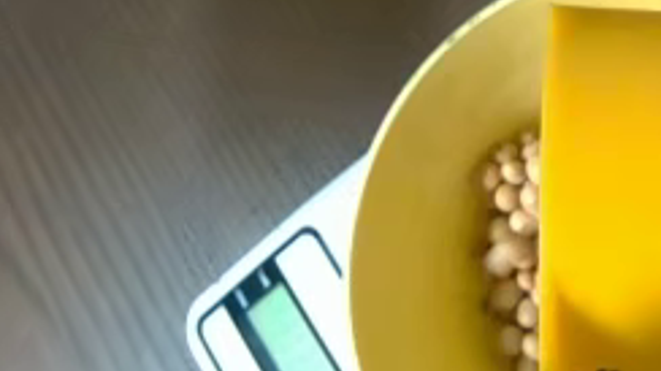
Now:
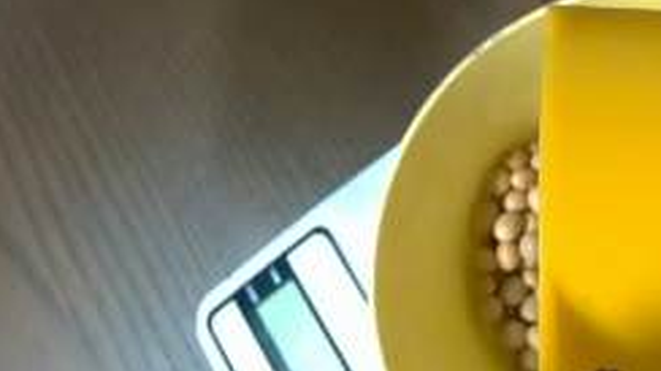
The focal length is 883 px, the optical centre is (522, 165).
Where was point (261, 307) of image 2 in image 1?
[251, 312]
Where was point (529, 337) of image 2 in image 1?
[525, 343]
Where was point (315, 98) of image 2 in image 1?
[303, 89]
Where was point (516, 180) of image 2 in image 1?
[506, 173]
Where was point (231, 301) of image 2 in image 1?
[220, 306]
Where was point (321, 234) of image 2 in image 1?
[309, 234]
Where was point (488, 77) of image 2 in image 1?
[468, 63]
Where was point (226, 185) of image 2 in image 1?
[214, 183]
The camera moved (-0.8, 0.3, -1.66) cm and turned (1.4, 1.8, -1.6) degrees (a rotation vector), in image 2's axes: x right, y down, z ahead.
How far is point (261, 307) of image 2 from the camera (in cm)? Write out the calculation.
In image 1: (251, 312)
Lens distortion: small
Corrected for the turn = (251, 312) rotated by (-1.4, -1.8, 1.6) degrees = (215, 328)
Shift in x = 215 - 261 = -46 px
Pixels from centre = 215 - 522 = -307 px
Depth = (focal length * move right - pixels from centre * move ahead) / shift = (883 * (-0.8) - (-307) * (-1.66)) / (-46) = (-706.4 - 509.62) / (-46) = -1216.02 / (-46) = 26.4 cm
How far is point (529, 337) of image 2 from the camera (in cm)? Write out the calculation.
In image 1: (525, 343)
Lens distortion: small
Corrected for the turn = (525, 343) rotated by (-1.4, -1.8, 1.6) degrees = (492, 365)
Shift in x = 492 - 529 = -37 px
Pixels from centre = 492 - 522 = -30 px
Depth = (focal length * move right - pixels from centre * move ahead) / shift = (883 * (-0.8) - (-30) * (-1.66)) / (-37) = (-706.4 - 49.8) / (-37) = -756.2 / (-37) = 20.4 cm
